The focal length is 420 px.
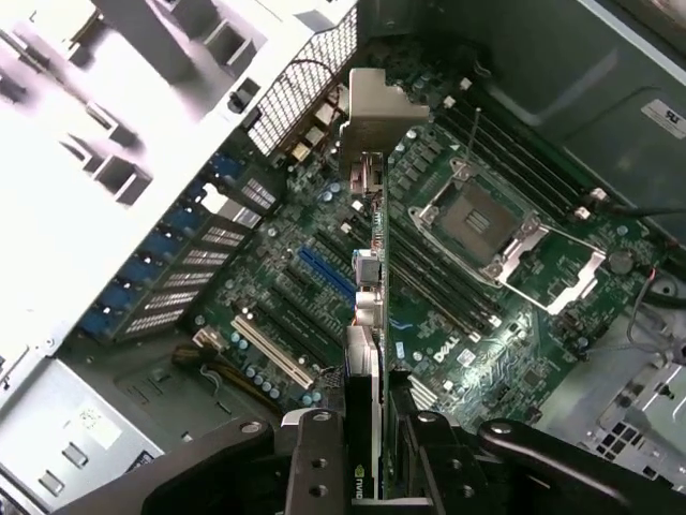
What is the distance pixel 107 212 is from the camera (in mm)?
391

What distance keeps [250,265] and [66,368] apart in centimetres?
16.8

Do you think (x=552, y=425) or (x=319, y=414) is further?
(x=552, y=425)

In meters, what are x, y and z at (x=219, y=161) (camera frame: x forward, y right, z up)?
(0.246, -0.072, 0.059)

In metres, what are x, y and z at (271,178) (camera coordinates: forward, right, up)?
(0.329, -0.055, 0.065)

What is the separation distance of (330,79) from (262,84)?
11.9cm

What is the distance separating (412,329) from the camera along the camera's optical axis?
36.2cm

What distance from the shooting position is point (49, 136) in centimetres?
39.4

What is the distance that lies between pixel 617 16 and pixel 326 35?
0.162m

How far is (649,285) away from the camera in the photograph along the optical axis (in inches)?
14.39

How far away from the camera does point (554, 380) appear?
1.168 ft

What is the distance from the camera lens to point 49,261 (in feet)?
1.280

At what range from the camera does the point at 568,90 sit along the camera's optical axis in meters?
0.294

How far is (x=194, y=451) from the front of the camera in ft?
0.297

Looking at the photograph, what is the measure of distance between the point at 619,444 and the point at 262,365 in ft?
1.001

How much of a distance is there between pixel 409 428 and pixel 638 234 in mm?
350

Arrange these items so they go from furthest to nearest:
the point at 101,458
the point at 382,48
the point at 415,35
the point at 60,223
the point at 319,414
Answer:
1. the point at 60,223
2. the point at 415,35
3. the point at 382,48
4. the point at 101,458
5. the point at 319,414

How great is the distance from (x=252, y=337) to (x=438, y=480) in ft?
0.953

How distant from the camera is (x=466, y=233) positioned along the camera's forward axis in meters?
0.360

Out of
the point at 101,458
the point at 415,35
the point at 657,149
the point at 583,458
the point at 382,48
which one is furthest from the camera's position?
the point at 415,35

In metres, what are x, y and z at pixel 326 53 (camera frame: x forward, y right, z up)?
(0.287, -0.011, 0.143)

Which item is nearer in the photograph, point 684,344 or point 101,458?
point 101,458
